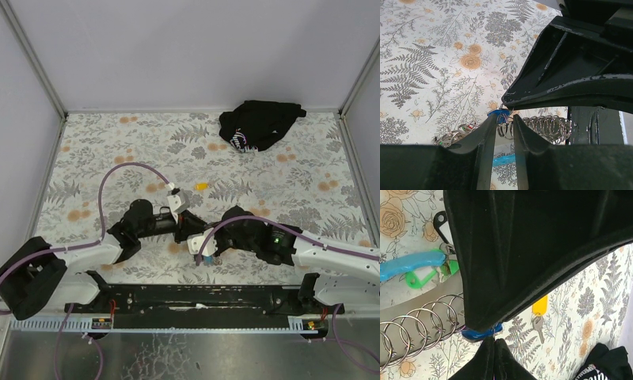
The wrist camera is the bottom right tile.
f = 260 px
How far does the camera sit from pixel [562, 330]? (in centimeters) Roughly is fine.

Roughly 45 cm.

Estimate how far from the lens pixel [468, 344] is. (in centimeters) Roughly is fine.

Roughly 30 cm.

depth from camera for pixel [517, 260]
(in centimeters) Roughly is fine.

Roughly 11 cm.

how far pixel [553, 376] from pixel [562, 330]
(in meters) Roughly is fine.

Roughly 0.08 m.

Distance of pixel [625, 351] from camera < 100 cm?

Yep.

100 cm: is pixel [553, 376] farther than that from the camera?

Nope.

